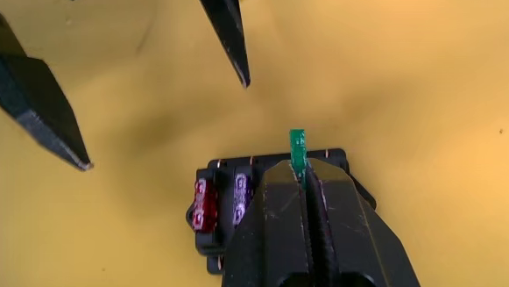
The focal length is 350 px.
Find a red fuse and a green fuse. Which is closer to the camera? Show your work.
Red fuse: at (205, 212), depth ≈ 14.0 cm
Green fuse: at (299, 161), depth ≈ 9.3 cm
Comparison: 9.3 < 14.0
Answer: green fuse
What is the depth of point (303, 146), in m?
0.10
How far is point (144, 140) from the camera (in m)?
0.18
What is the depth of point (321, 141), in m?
0.16
